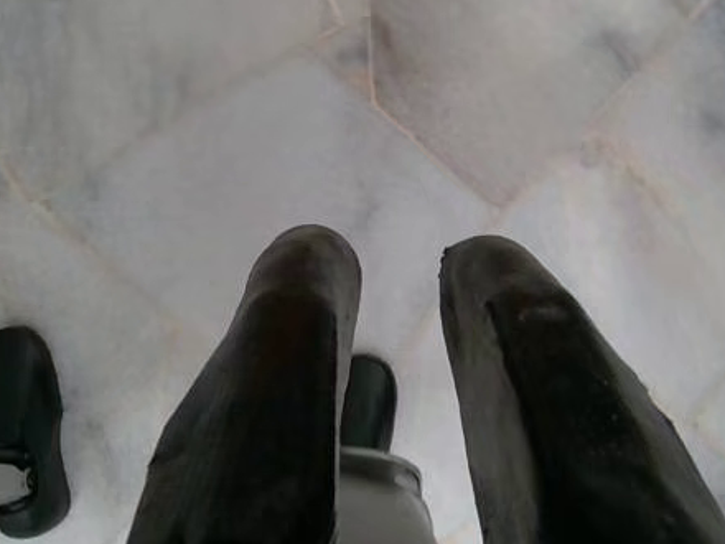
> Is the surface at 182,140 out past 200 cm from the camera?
No.
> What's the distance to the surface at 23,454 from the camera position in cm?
58.7
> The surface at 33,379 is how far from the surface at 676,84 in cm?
68.5
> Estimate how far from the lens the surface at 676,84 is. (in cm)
65.6
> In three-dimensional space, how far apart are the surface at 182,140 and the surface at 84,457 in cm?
31.9
